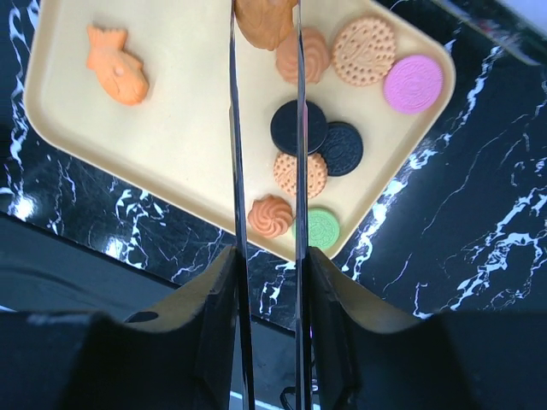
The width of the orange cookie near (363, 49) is 4.6 cm.
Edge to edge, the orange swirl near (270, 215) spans 4.0 cm.
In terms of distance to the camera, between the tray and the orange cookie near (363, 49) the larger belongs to the tray.
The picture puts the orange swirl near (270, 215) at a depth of 30.8 cm.
